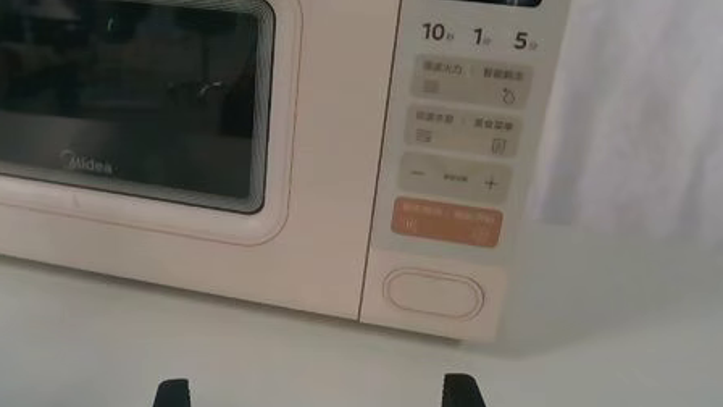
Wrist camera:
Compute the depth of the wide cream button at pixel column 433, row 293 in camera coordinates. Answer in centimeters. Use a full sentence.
The z-distance from the camera to the wide cream button at pixel column 433, row 293 is 37 cm.

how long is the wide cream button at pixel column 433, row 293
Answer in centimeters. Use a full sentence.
Judging from the image, the wide cream button at pixel column 433, row 293 is about 6 cm long.

